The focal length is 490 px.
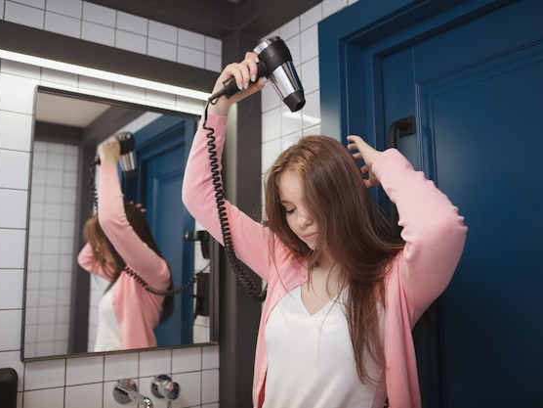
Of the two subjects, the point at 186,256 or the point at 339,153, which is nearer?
the point at 339,153

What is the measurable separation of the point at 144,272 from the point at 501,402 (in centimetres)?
113

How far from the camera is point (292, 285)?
1253mm

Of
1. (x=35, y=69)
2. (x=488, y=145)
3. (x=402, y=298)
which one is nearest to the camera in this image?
(x=402, y=298)

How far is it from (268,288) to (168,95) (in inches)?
33.8

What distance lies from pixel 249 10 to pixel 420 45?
668mm

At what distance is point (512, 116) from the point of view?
1249 millimetres

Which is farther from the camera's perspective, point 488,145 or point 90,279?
point 90,279

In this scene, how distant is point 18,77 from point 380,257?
1.21 meters

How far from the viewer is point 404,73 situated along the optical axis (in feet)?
4.95

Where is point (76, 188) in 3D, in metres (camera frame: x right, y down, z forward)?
(-0.63, -0.05, 1.57)

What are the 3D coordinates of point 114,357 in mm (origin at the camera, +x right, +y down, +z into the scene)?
(-508, 497, 1569)

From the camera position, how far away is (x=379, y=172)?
112 centimetres

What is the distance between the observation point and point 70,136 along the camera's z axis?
5.09 feet

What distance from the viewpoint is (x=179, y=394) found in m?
1.63

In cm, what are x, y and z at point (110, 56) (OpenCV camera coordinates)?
(-54, -50, 163)

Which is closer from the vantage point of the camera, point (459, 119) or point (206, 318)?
point (459, 119)

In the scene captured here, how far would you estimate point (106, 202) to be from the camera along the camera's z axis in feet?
5.31

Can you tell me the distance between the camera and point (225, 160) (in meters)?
1.86

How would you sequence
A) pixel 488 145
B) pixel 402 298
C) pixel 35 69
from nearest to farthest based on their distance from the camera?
1. pixel 402 298
2. pixel 488 145
3. pixel 35 69

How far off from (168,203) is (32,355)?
0.64 meters

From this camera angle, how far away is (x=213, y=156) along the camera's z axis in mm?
1353

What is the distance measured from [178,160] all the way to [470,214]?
3.26 ft
